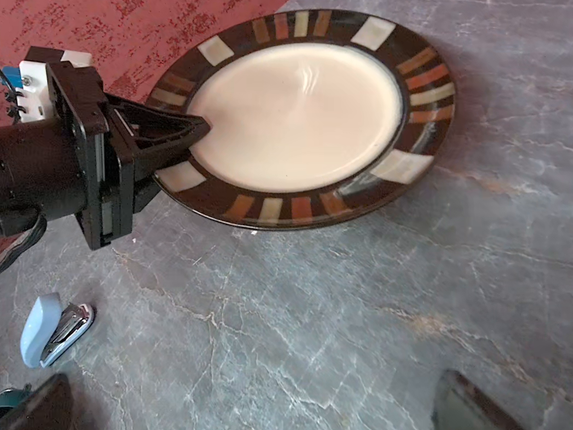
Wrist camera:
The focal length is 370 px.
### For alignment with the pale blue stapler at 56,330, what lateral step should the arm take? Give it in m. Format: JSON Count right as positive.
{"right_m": -0.163}

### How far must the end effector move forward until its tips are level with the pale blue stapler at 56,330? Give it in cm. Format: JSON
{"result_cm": 17.3}

